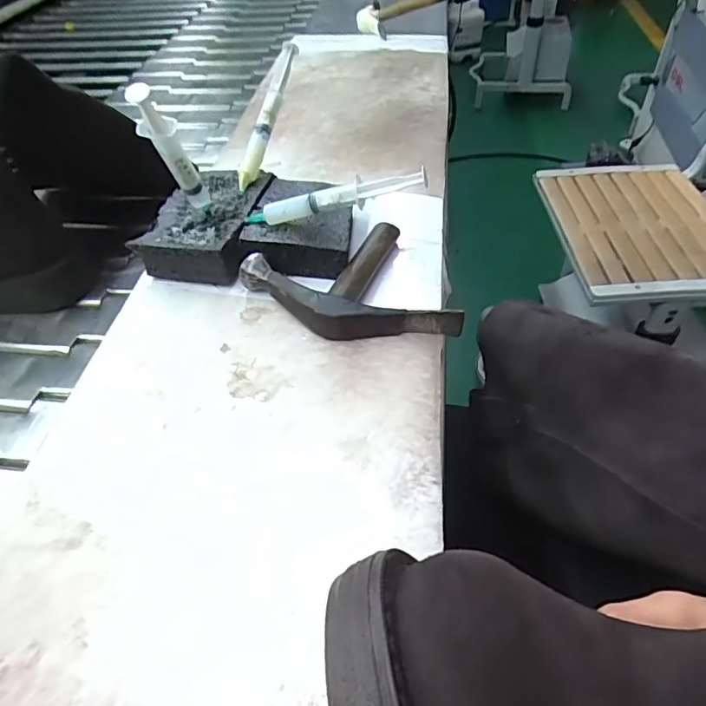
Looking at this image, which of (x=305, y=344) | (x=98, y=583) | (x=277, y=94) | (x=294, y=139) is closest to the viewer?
(x=98, y=583)

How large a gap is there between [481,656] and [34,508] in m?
0.28

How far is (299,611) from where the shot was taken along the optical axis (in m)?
0.27

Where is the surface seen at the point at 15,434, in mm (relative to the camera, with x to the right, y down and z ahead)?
(-258, 63, 411)

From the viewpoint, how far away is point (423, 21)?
2.901 feet

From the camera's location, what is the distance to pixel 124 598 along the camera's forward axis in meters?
0.27

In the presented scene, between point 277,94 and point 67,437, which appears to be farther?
point 277,94

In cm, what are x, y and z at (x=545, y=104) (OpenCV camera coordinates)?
(88.2, -113.5, 245.5)

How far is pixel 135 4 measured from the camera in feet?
4.80

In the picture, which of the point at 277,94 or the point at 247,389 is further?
the point at 277,94

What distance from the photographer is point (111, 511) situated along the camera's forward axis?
0.30m

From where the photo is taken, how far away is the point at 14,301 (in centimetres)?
50.5

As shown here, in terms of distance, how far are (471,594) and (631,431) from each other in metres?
0.21

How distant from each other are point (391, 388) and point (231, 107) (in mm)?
662

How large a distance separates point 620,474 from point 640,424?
41mm

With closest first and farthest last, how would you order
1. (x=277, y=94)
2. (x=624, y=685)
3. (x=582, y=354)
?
(x=624, y=685)
(x=582, y=354)
(x=277, y=94)

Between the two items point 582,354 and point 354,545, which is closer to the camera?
point 354,545

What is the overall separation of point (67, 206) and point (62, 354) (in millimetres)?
232

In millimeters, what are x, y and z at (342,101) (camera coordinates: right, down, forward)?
(-13, -313, 667)

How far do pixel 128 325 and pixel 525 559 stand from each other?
0.35 meters

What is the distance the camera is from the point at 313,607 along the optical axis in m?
0.27

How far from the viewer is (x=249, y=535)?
0.29 metres

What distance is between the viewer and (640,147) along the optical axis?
6.101ft
